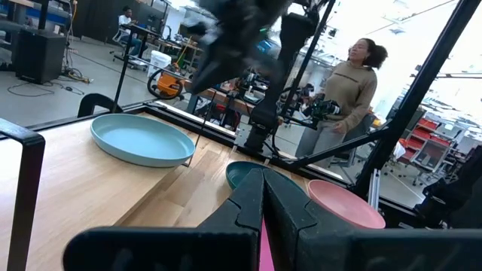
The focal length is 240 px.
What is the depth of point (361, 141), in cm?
75.0
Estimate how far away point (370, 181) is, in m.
0.772
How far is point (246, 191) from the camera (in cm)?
8.0
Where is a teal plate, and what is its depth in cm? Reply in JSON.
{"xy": [134, 138], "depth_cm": 46.9}
